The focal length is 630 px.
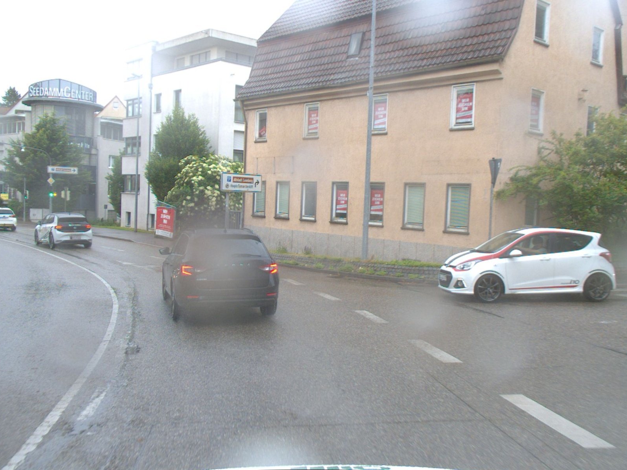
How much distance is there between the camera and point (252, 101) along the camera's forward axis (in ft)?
92.2

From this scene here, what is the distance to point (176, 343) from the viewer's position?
28.5 feet

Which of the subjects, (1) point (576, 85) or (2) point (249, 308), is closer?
(2) point (249, 308)

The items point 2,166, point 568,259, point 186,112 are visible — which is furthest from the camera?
point 2,166

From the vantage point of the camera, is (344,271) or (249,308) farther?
(344,271)

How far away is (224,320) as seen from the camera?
9.66 meters

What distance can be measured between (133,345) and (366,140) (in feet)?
53.1

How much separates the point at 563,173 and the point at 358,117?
803 cm

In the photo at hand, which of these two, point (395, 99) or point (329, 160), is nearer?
point (395, 99)

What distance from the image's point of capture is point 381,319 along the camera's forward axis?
10.6 metres

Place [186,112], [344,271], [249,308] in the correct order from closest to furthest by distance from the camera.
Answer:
[249,308]
[344,271]
[186,112]

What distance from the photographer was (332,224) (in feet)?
81.3

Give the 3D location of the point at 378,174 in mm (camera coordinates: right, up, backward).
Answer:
(2354, 2075, -22937)

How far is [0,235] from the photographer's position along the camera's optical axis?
4008 centimetres

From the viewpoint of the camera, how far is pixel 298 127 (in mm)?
26259

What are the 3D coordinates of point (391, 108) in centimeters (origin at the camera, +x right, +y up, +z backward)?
(276, 428, -2238)

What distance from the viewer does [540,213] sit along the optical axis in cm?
2100

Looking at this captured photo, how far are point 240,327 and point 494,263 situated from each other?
6068 mm

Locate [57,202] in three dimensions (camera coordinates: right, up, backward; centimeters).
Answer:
(-2734, 335, -6741)

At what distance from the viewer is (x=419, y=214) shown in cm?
2170

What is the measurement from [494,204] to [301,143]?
9416 mm

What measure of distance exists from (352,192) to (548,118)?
7.33 metres

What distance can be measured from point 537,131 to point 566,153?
1462 millimetres
